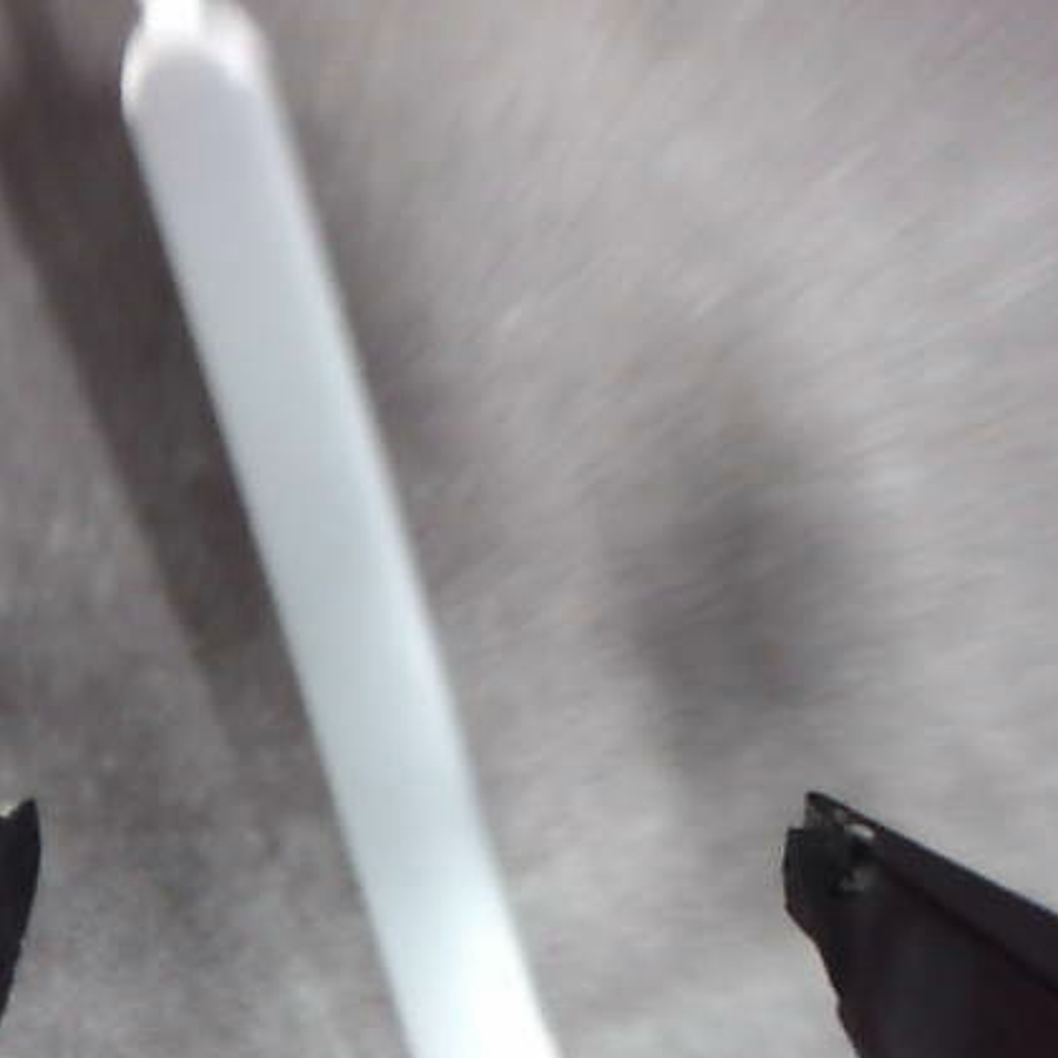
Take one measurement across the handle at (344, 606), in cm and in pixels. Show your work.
True span ≈ 2.1 cm
Edge pixels: (279, 626), (419, 584)
Span in pixels = √((419 - 279)² + (626 - 584)²) = 146 px
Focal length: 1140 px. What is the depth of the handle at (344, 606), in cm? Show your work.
Depth = focal length · true span / span in pixels = 1140 · 2.1 / 146 = 16.4 cm
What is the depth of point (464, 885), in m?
0.163
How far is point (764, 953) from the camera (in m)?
0.169
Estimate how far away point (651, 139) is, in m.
0.180
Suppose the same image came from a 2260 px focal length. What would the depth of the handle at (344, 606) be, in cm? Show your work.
Depth = focal length · true span / span in pixels = 2260 · 2.1 / 146 = 32.5 cm
